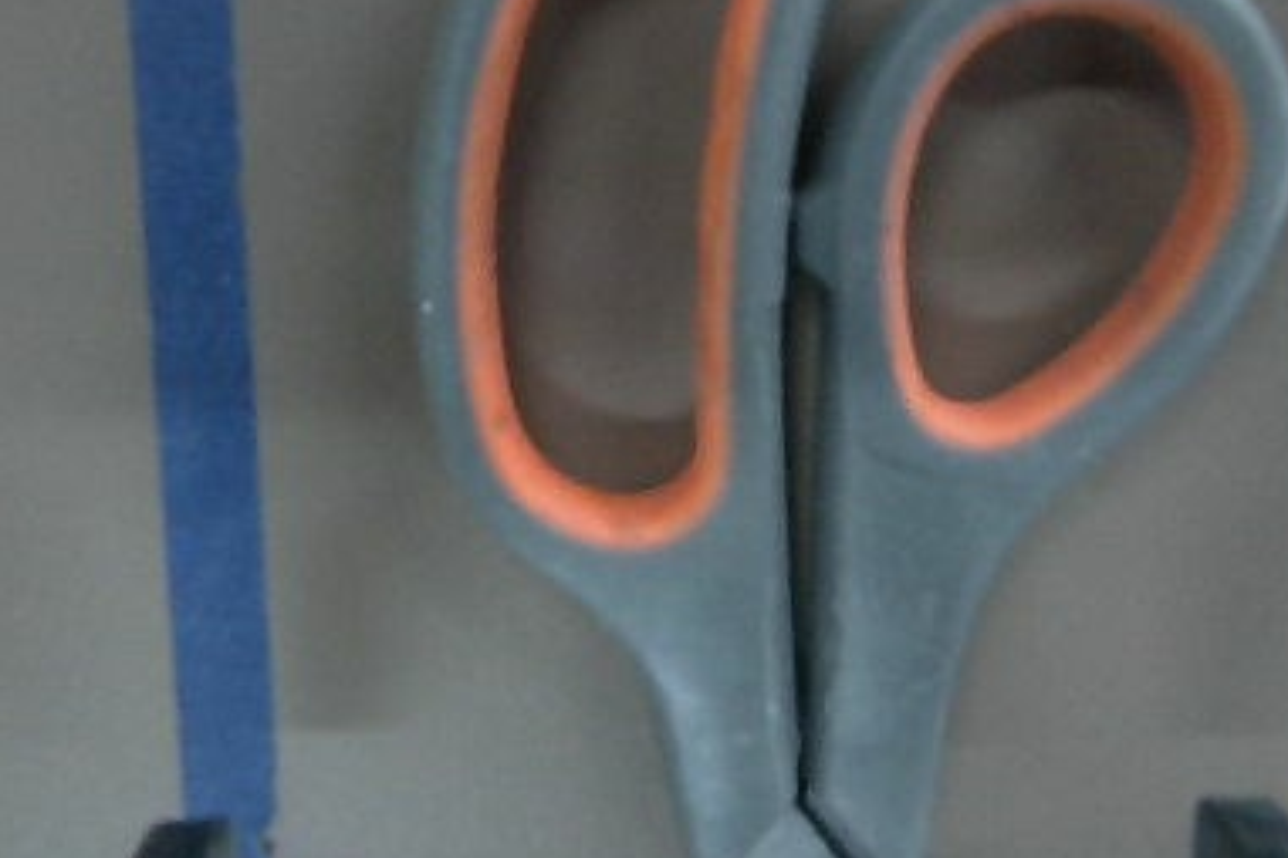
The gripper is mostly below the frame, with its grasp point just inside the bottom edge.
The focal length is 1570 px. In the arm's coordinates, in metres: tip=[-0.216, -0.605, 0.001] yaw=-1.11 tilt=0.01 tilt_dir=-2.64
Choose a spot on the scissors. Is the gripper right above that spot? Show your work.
Scissors: pixel (802, 599)
Going straight down, the gripper lands at: (705, 850)
Offset right in the picture ≈ 0.010 m
Offset up in the picture ≈ 0.027 m
Picture right, in the arm's axes = (cos(yaw), sin(yaw)) = (cos(-1.11), sin(-1.11)) = (0.445, -0.896)
Picture up, in the arm's axes = (-sin(yaw), cos(yaw)) = (0.896, 0.445)
Move = offset right * picture right + offset up * picture up = 0.010 * (0.445, -0.896) + 0.027 * (0.896, 0.445) = (0.029, 0.003) m
Target = tip + move = (-0.216, -0.605) + (0.029, 0.003) = (-0.187, -0.602) m
Length of the move = sqrt(0.029^2 + 0.003^2) = 0.029 m
Lined up (within 0.02 m)? 0.029 >= 0.02, so no
